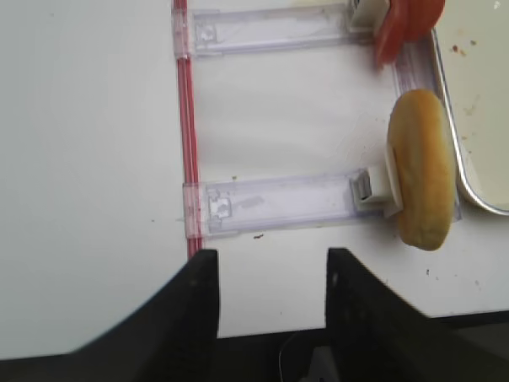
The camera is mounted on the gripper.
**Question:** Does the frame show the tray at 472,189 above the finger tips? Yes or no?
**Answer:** Yes.

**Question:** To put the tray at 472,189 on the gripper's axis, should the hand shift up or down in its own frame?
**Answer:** Down.

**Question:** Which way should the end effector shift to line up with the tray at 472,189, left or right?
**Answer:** Right.

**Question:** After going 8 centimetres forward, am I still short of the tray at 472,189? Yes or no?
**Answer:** Yes.

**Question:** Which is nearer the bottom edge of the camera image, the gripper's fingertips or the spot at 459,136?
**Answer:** The gripper's fingertips.

